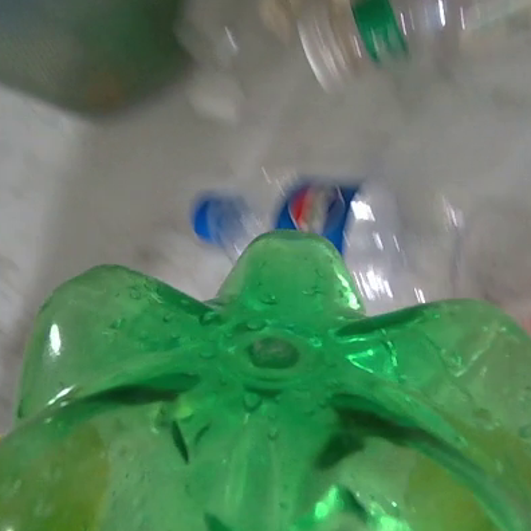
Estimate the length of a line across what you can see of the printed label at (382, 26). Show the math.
Actual span ≈ 1.8 cm
Edge pixels: (361, 35), (396, 21)
Span in pixels = sqrt((396 - 361)^2 + (35 - 21)^2) = 38 px
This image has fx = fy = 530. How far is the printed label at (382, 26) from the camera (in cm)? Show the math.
Depth = focal length * actual span / span in pixels = 530 * 1.8 / 38 = 25.1 cm
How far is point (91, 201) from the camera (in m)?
0.41
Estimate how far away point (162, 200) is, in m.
0.37
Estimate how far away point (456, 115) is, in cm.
28.0
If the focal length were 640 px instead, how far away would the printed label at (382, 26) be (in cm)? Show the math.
Depth = focal length * actual span / span in pixels = 640 * 1.8 / 38 = 30.3 cm
